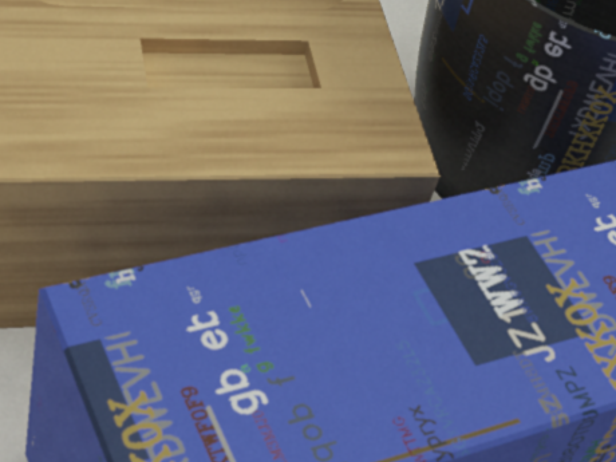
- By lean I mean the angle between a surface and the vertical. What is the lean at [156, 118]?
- 90°
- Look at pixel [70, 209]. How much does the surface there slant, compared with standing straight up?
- 0°
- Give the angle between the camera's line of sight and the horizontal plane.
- 47°
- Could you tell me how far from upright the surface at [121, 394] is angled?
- 90°
